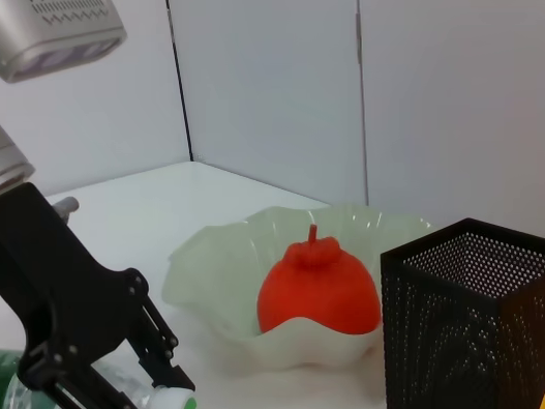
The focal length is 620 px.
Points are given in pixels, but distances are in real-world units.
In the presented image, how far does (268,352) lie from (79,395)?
141 mm

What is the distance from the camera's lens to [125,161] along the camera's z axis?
0.932 meters

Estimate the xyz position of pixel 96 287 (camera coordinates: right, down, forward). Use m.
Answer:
(-0.083, 0.039, 0.298)

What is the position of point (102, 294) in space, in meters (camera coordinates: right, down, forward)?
(-0.081, 0.043, 0.299)

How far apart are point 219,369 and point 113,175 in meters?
0.552

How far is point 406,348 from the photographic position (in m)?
0.322

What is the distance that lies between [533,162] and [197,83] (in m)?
0.533

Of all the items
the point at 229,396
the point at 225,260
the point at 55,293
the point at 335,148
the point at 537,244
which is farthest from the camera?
the point at 335,148

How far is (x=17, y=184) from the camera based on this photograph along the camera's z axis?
293mm

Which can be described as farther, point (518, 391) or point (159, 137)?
point (159, 137)

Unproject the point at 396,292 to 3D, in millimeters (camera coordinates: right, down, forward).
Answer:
(63, 45, 316)

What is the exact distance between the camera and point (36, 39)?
0.861 feet

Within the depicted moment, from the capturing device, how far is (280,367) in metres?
0.421

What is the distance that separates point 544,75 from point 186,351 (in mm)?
332

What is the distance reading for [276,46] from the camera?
72.1cm

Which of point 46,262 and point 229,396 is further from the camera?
point 229,396

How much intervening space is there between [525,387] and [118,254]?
1.498ft

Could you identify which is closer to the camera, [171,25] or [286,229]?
[286,229]

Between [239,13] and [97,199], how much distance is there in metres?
0.305

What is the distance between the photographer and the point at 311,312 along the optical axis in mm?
417

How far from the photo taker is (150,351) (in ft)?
1.152

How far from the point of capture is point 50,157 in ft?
2.865

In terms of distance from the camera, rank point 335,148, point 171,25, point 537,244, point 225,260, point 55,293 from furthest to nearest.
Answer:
point 171,25, point 335,148, point 225,260, point 537,244, point 55,293
